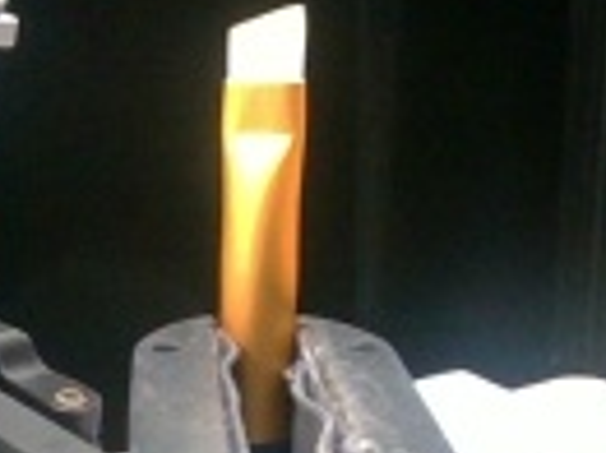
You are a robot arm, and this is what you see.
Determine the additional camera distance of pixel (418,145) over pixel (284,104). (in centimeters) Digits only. 131
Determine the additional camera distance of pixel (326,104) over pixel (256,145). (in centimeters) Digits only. 123
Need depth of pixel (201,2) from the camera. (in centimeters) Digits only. 121
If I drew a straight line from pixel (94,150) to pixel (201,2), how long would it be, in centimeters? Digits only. 22
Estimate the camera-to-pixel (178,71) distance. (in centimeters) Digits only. 121
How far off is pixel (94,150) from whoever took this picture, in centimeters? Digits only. 116
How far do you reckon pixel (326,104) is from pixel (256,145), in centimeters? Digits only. 124
